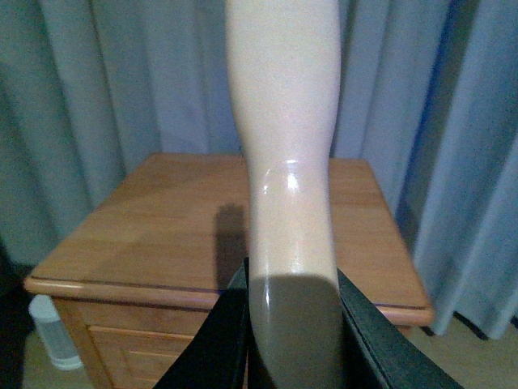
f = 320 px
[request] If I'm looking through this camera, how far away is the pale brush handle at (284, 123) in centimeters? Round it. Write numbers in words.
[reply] nine centimetres
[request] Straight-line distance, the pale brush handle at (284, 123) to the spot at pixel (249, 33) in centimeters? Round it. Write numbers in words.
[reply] three centimetres
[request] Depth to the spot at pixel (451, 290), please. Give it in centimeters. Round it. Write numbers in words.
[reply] seventy-three centimetres
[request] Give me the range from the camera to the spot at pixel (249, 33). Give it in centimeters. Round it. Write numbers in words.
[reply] nine centimetres
